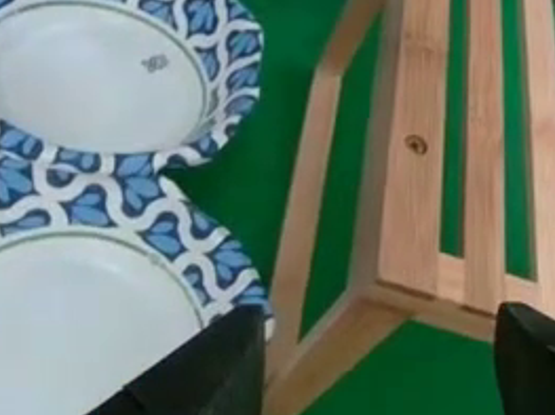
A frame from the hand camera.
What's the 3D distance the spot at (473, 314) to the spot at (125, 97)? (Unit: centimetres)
26.6 centimeters
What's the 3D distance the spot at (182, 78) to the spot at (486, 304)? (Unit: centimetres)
26.8 centimeters
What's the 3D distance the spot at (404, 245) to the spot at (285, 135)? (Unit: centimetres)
23.9 centimeters
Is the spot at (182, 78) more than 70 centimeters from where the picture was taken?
No
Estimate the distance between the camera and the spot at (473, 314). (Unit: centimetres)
21.6 centimeters
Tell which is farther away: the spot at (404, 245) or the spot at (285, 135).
The spot at (285, 135)
